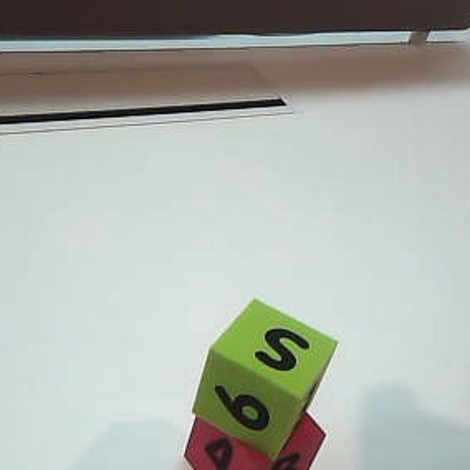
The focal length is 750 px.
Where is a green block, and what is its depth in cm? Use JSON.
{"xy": [265, 366], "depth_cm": 36.3}
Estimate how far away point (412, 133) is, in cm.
83.3
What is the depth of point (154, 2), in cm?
80.8
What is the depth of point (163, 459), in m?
0.43
